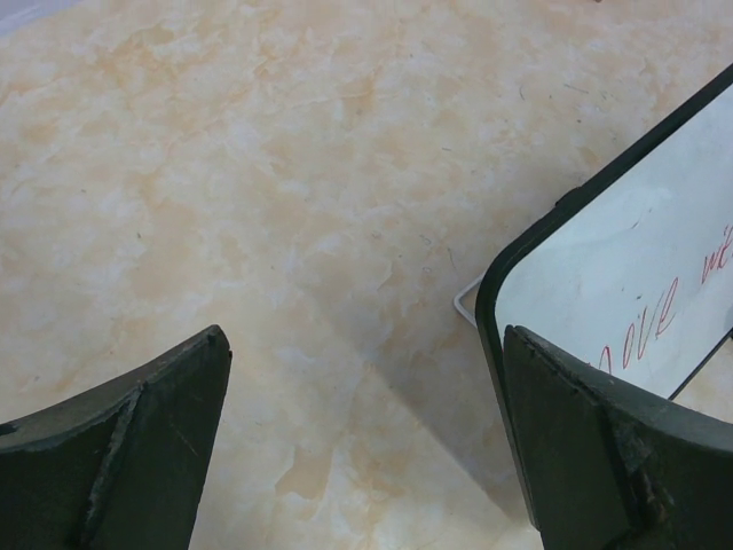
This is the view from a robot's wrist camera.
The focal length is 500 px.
board pixel: (674, 241)
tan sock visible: N
pixel (386, 317) depth from viewpoint: 352 mm
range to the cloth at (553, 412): Not in frame
